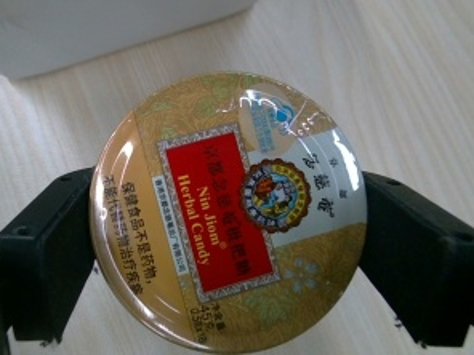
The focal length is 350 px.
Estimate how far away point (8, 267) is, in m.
0.065
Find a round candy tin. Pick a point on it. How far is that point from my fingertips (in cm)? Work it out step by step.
Where the fingertips would meet: pixel (215, 183), depth ≈ 11.2 cm
Round candy tin: pixel (228, 195), depth ≈ 8.3 cm
Ahead = object depth − fingertip depth = 8.3 − 11.2 = -2.9 cm
Right of the fingertips ≈ 0.1 cm
Down from the fingertips ≈ 0.1 cm
Distance = √(ahead² + right² + down²) = √((-2.9)² + 0.1² + 0.1²) = 2.9 cm
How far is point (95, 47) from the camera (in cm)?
18.5
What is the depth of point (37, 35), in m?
0.152
